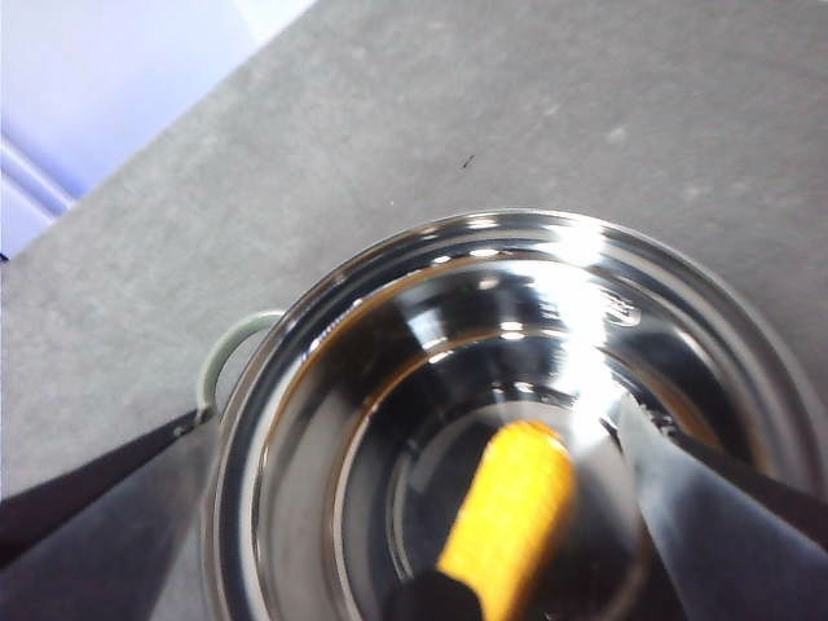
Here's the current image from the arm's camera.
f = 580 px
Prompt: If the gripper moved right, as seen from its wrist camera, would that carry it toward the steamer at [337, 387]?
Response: no

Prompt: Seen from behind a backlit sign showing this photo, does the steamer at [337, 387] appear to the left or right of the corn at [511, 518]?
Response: right

